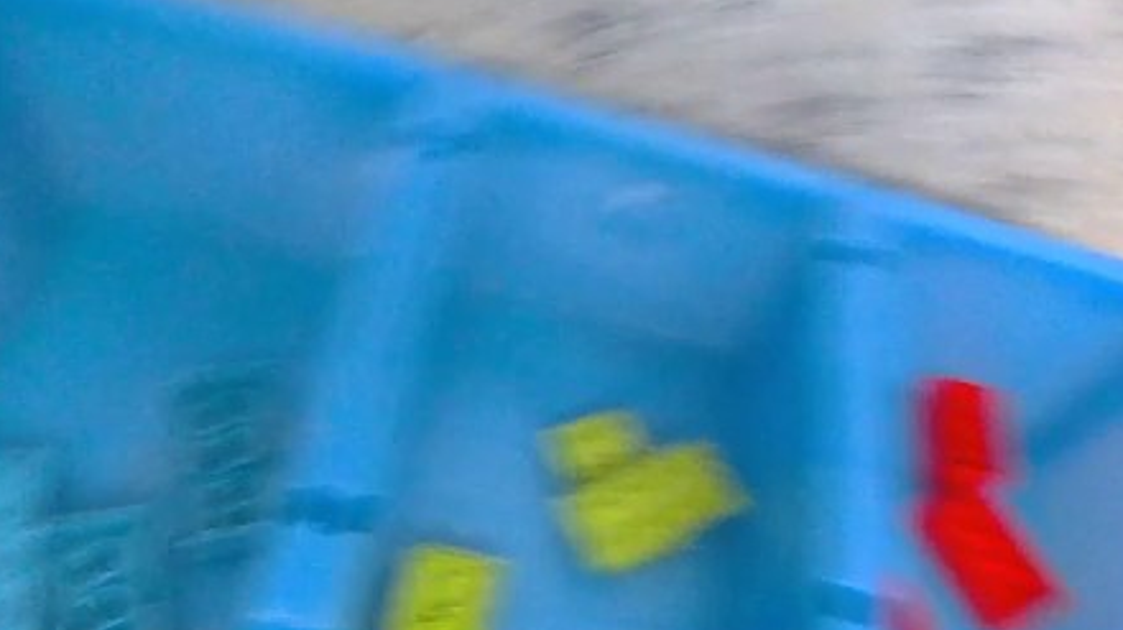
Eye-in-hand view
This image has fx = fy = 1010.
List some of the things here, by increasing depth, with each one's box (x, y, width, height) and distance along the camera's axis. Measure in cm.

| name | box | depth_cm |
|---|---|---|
| blue block | [174, 370, 109, 189] | 37.0 |
| yellow block | [559, 441, 189, 130] | 38.9 |
| yellow block | [546, 411, 102, 71] | 40.3 |
| red block | [921, 377, 90, 120] | 45.7 |

